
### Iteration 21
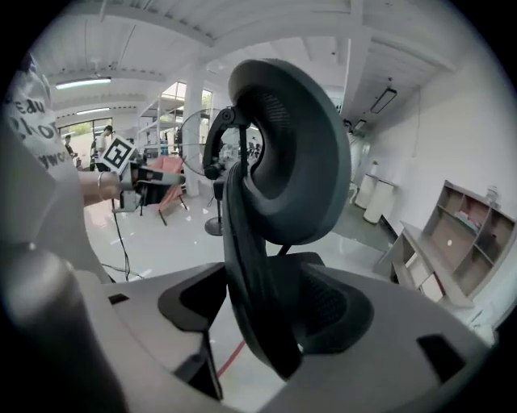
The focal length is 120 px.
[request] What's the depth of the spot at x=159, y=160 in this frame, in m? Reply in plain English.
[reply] I'd estimate 1.50 m.
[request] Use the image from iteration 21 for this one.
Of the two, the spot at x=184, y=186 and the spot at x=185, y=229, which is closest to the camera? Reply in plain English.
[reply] The spot at x=185, y=229 is in front.
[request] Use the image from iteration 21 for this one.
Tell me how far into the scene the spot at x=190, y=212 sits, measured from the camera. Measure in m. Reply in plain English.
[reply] 1.77 m, roughly.

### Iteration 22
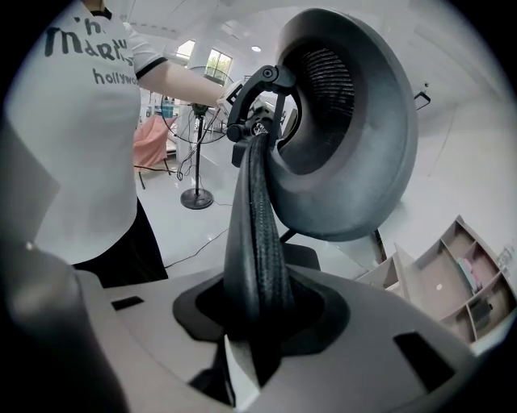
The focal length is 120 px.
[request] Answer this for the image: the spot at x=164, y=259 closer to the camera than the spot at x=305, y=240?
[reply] yes
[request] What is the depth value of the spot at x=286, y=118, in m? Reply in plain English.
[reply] Estimated at 2.53 m.
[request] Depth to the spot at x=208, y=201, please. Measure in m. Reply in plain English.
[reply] Somewhere near 1.42 m.
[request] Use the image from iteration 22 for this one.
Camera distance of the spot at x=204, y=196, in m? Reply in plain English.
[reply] Somewhere near 1.45 m.
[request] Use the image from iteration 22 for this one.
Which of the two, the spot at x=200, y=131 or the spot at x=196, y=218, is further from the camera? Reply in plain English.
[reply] My answer is the spot at x=196, y=218.
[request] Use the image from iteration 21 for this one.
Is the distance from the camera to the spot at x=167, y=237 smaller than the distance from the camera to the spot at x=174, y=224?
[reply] yes
